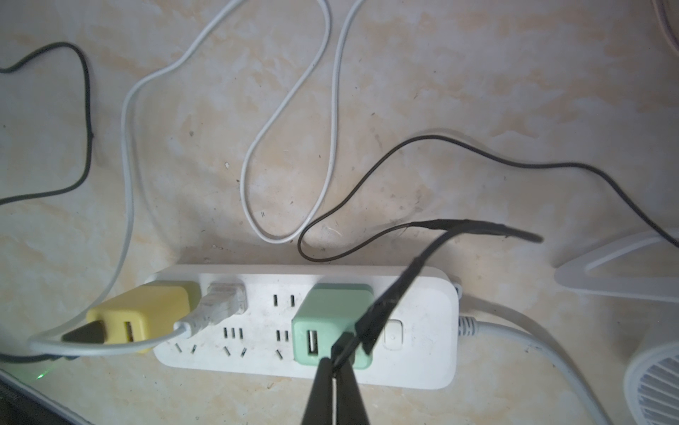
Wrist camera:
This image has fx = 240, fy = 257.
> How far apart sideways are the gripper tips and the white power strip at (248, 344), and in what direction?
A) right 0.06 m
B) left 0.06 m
B
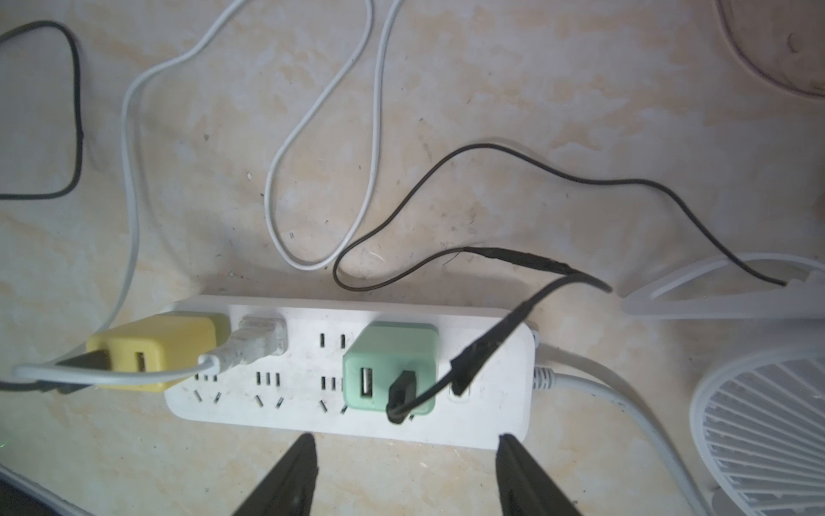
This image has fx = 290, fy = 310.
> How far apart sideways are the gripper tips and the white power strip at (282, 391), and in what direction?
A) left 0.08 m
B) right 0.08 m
A
